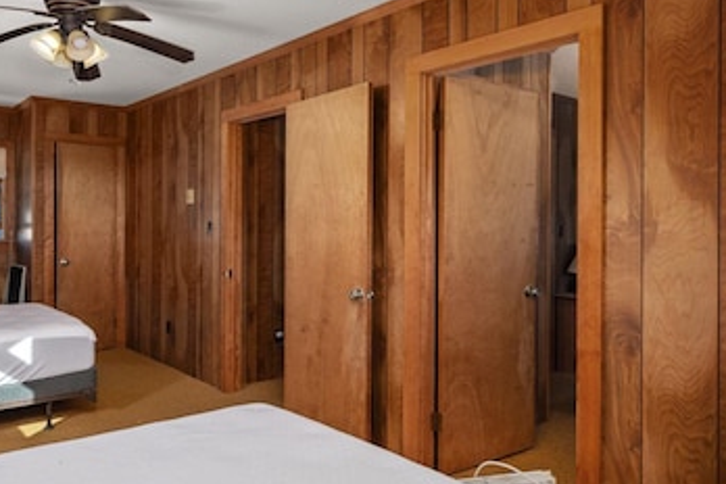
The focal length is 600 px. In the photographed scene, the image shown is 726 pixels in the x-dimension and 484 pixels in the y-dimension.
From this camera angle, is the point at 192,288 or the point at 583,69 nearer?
the point at 583,69

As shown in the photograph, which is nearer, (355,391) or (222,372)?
(355,391)

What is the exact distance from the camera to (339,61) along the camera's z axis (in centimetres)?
348

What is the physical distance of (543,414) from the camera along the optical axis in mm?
4207

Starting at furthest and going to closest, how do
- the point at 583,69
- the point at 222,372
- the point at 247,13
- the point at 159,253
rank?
1. the point at 159,253
2. the point at 222,372
3. the point at 247,13
4. the point at 583,69

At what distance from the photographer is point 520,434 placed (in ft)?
11.8

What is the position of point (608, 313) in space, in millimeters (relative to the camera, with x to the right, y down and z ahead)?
(900, 265, 2501)

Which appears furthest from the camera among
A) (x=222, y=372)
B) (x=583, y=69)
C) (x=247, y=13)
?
(x=222, y=372)

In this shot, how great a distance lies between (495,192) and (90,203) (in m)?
3.86

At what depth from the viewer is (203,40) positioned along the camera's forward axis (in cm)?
358

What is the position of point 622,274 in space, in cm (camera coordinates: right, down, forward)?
(94, 11, 246)

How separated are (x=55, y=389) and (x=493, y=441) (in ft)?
8.42

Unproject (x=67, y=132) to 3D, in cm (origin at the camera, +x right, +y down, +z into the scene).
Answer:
(-278, -103, 518)

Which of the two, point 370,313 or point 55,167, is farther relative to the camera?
point 55,167

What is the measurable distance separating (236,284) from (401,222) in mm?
1672

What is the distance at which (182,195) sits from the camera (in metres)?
4.84

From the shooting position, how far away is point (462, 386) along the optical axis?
3.26m

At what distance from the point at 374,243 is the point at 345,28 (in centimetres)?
124

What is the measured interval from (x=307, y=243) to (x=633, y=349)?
178 cm

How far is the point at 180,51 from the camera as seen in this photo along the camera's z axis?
2.82 m

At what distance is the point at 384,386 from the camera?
10.8 feet

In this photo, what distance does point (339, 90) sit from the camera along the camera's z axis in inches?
132

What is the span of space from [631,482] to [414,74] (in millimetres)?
1952
